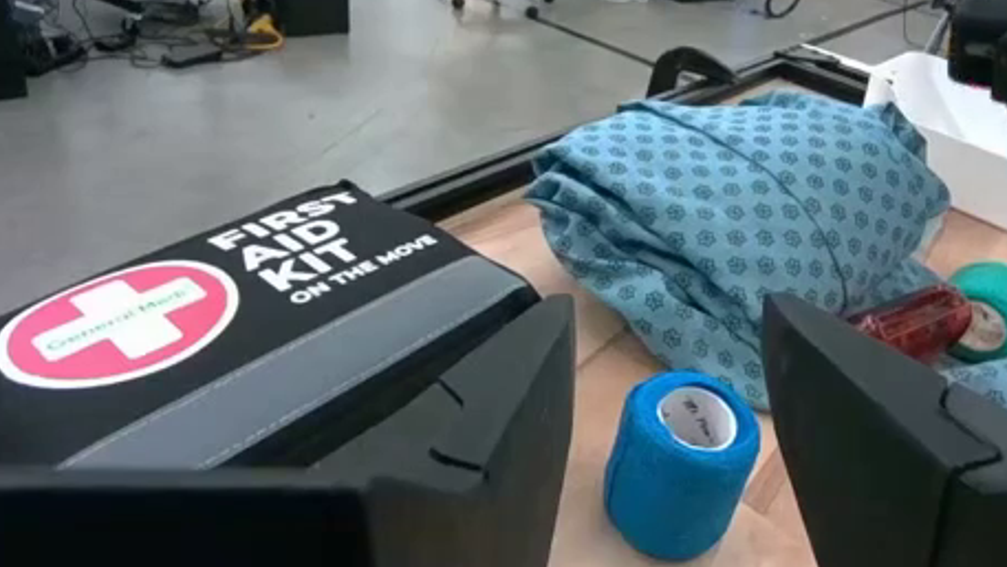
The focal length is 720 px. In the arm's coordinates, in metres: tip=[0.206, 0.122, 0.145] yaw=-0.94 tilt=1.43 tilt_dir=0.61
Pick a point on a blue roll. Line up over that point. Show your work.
Blue roll: at (684, 451)
Where the gripper would land: below the picture
Error right in the picture: about 0.031 m
Error up in the picture: about 0.080 m
Picture right, in the arm's axes = (cos(yaw), sin(yaw)) = (cos(-0.94), sin(-0.94)) = (0.590, -0.808)
Picture up, in the arm's axes = (-sin(yaw), cos(yaw)) = (0.808, 0.590)
Move = error right * picture right + error up * picture up = 0.031 * (0.590, -0.808) + 0.080 * (0.808, 0.590) = (0.083, 0.022) m
New position = tip + move = (0.206, 0.122) + (0.083, 0.022) = (0.289, 0.144) m
Length of the move = sqrt(0.083^2 + 0.022^2) = 0.086 m
Lined up before moving (within 0.02 m)? 0.086 >= 0.02, so no
